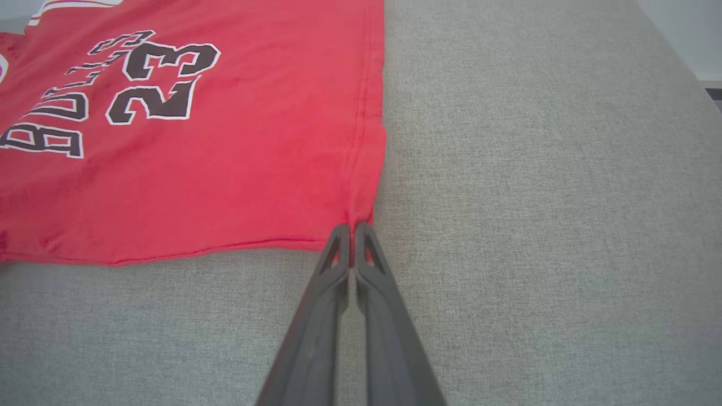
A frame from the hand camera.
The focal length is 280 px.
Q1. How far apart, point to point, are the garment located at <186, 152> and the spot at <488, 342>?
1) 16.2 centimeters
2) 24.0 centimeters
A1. 2

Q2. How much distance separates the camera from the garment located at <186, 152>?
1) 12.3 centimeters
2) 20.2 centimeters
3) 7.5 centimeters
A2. 2

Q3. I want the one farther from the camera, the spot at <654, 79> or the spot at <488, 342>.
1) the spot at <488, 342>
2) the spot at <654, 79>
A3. 2

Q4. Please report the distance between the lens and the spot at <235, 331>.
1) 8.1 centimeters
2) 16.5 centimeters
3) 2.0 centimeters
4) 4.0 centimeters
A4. 2

